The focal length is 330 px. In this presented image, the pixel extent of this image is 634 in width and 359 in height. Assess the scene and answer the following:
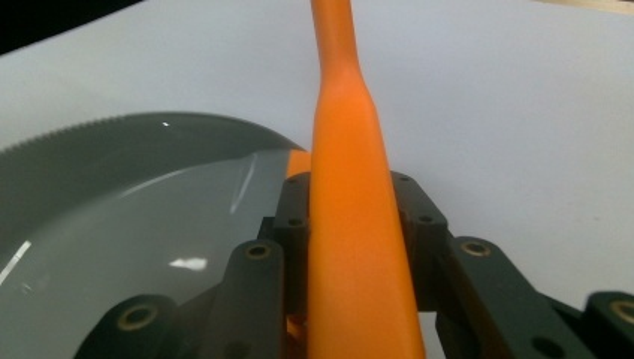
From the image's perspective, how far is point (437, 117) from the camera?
0.206 m

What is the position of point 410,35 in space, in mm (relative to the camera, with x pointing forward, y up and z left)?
(283, 126, -82)

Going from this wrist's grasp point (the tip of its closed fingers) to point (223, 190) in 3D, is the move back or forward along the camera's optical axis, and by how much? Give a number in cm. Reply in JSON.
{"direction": "forward", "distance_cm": 6.1}

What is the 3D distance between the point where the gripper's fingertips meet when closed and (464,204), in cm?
8.0

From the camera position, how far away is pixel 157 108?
229 millimetres

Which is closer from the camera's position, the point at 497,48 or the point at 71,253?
the point at 71,253

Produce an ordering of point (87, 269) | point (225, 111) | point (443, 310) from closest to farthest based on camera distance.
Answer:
point (443, 310)
point (87, 269)
point (225, 111)

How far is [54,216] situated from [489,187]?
0.216 m

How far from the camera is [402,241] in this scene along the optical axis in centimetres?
7.8

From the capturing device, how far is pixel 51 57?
0.955ft

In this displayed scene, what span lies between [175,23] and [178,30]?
19mm

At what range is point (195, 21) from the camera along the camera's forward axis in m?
0.327

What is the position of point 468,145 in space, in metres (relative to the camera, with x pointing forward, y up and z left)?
(0.187, 0.019, -0.088)

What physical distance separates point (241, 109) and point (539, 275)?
190 millimetres

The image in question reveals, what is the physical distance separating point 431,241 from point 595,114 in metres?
0.200

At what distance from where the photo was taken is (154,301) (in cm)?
5.9

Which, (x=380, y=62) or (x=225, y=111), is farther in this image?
(x=380, y=62)

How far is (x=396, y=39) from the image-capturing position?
0.914ft

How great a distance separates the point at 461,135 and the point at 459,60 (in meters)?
0.091

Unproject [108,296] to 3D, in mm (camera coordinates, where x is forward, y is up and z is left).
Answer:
(132, -49, 85)

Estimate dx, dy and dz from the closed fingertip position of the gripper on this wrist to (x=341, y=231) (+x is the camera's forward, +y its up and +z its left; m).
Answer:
(-0.034, -0.006, 0.003)

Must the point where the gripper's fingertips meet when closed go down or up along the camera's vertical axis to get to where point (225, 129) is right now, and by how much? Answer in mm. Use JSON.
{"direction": "up", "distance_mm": 36}

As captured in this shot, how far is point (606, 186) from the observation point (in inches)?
6.40

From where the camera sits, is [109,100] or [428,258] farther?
[109,100]

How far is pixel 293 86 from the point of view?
0.238m

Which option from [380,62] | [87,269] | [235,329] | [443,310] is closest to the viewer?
[235,329]

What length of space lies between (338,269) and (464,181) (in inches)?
4.87
